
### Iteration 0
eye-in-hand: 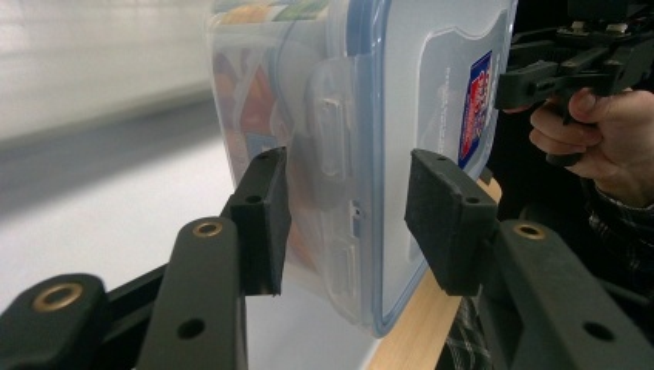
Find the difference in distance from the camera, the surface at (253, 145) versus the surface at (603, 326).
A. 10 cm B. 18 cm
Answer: A.
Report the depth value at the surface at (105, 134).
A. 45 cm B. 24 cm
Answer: B.

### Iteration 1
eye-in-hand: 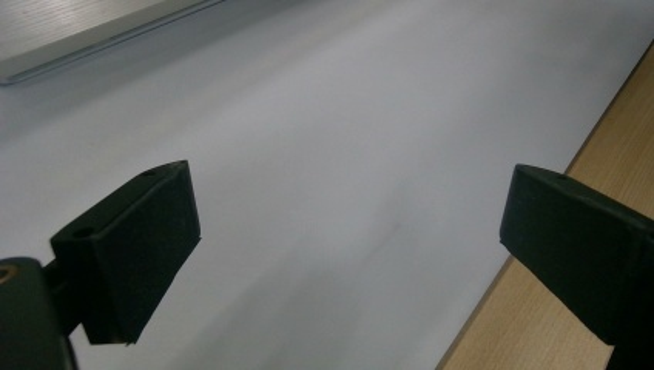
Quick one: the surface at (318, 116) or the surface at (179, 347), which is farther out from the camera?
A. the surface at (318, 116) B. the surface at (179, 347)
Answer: A.
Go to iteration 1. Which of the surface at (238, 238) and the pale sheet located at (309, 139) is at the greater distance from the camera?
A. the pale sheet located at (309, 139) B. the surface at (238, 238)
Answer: A.
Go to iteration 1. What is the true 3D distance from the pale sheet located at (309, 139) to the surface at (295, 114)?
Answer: 2 cm.
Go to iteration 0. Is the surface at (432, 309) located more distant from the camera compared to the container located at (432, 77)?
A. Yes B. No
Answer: A.
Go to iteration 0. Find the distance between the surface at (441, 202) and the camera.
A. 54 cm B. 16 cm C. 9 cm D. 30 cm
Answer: C.
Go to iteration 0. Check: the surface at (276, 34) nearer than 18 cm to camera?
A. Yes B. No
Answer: A.
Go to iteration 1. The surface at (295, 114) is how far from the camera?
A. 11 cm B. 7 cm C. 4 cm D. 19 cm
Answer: D.
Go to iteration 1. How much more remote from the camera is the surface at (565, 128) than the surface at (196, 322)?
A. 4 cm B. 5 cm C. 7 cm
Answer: C.
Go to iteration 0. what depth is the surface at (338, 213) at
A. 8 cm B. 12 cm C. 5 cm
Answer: B.
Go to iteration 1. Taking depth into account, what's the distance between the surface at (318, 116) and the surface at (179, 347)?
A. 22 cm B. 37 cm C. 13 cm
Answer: C.
